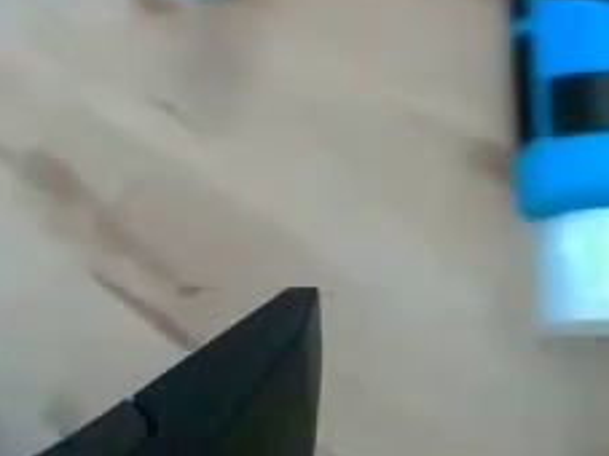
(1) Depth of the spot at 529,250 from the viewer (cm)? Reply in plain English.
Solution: 19.7 cm from the camera.
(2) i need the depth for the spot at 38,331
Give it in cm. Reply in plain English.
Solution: Estimated at 28.8 cm.
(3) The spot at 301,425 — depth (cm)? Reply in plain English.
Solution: About 9.5 cm.
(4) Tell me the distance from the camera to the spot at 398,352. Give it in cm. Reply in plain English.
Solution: It's roughly 21.1 cm from the lens.
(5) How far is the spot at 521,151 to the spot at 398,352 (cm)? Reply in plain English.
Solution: I get 6.4 cm.
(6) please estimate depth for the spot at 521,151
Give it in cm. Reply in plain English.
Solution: That's 17.2 cm.
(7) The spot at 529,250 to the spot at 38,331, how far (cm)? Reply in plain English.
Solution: That's roughly 16.4 cm.
